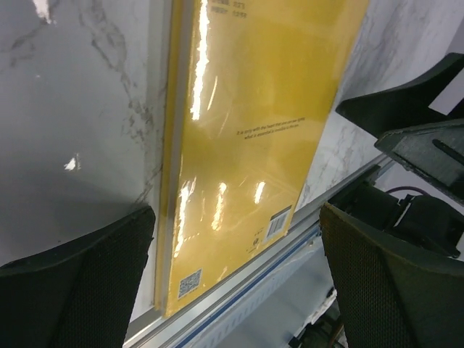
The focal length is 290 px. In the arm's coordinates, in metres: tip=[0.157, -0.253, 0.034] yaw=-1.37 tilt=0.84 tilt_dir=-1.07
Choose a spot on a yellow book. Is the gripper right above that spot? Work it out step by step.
Yellow book: at (257, 65)
Where the gripper would land: (210, 195)
Offset right in the image ~ 0.033 m
Offset up in the image ~ 0.064 m
Image right, in the arm's axes = (cos(yaw), sin(yaw)) = (cos(-1.37), sin(-1.37)) = (0.199, -0.980)
Image up, in the arm's axes = (-sin(yaw), cos(yaw)) = (0.980, 0.199)
Move = offset right * image right + offset up * image up = 0.033 * (0.199, -0.980) + 0.064 * (0.980, 0.199) = (0.069, -0.020) m
New position = tip + move = (0.157, -0.253) + (0.069, -0.020) = (0.226, -0.273) m
Distance to move = sqrt(0.069**2 + (-0.020)**2) = 0.072 m
Lined up (within 0.02 m)? 0.072 >= 0.02, so no
